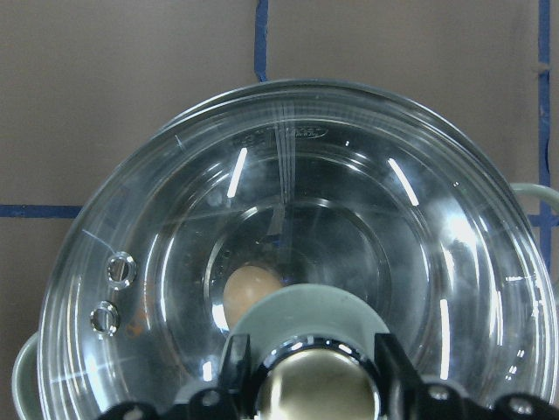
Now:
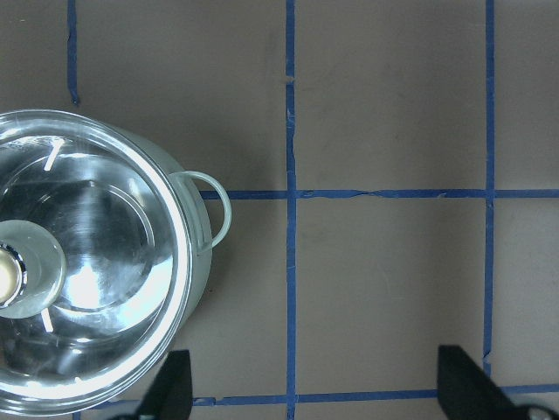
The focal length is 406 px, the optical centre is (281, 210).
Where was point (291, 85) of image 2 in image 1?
[545, 74]
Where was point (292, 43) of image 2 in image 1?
[546, 20]
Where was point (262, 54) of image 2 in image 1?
[508, 33]
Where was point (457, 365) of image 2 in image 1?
on the gripper
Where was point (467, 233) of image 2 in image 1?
out of view
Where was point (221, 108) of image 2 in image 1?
[454, 102]
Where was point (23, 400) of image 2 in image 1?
out of view
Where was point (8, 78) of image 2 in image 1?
[175, 54]
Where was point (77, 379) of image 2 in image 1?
out of view
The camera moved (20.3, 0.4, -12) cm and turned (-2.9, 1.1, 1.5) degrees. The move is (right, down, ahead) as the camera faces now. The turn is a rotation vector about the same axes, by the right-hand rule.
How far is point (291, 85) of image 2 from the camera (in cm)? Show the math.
In image 1: (545, 74)
Lens distortion: small
Without the rotation = (545, 74) rotated by (2.9, -1.1, -1.5) degrees = (535, 46)
Shift in x = 535 - 291 = 244 px
Pixels from centre = 535 - 281 = 254 px
Depth = (focal length · move right - pixels from centre · move ahead) / shift = (406 · 20.3 - 254 · (-12)) / 244 = (8241.8 - (-3048)) / 244 = 11289.8 / 244 = 46.3 cm
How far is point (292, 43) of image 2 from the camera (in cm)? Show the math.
In image 1: (546, 20)
Lens distortion: small
Without the rotation = (546, 20) rotated by (2.9, -1.1, -1.5) degrees = (536, -10)
Shift in x = 536 - 292 = 244 px
Pixels from centre = 536 - 281 = 255 px
Depth = (focal length · move right - pixels from centre · move ahead) / shift = (406 · 20.3 - 255 · (-12)) / 244 = (8241.8 - (-3060)) / 244 = 11301.8 / 244 = 46.3 cm
